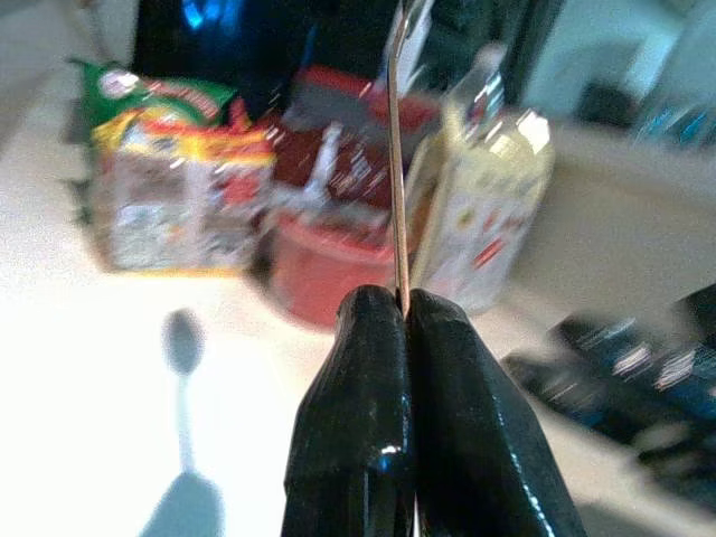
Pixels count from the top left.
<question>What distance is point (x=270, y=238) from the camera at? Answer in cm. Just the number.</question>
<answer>43.1</answer>
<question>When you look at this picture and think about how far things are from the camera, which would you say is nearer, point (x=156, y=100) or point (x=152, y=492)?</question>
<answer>point (x=152, y=492)</answer>
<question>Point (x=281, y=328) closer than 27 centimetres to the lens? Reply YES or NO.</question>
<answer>NO</answer>
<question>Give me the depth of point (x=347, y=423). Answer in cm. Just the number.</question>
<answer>6.0</answer>
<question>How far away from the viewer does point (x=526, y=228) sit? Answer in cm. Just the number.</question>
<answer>48.7</answer>
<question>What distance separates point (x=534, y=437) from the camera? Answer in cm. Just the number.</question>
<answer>6.2</answer>
